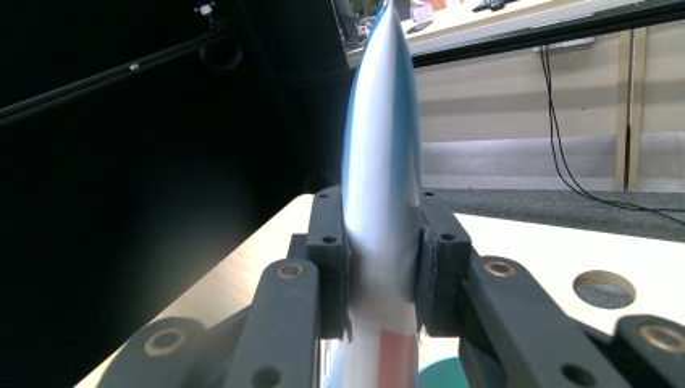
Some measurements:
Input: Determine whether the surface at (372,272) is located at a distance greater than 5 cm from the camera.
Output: yes
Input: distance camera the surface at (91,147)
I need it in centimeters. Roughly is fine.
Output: 115 cm
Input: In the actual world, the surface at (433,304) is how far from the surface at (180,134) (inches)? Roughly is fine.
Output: 58 in
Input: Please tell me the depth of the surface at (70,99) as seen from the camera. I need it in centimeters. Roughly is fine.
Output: 109 cm
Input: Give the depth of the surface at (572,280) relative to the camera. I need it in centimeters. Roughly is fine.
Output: 36 cm
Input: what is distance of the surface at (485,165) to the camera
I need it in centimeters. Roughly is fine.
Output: 171 cm
